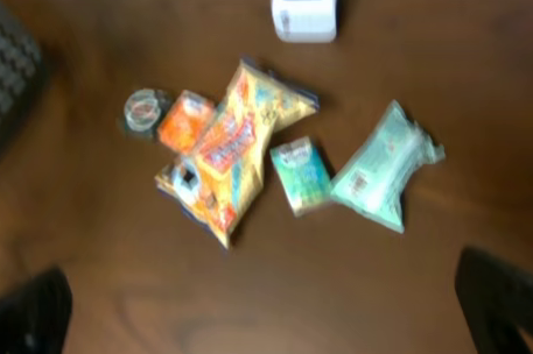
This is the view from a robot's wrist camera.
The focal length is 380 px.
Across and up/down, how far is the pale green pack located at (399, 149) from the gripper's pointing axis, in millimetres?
156 millimetres right / 98 millimetres down
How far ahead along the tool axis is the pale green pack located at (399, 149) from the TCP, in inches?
around 11.7 inches
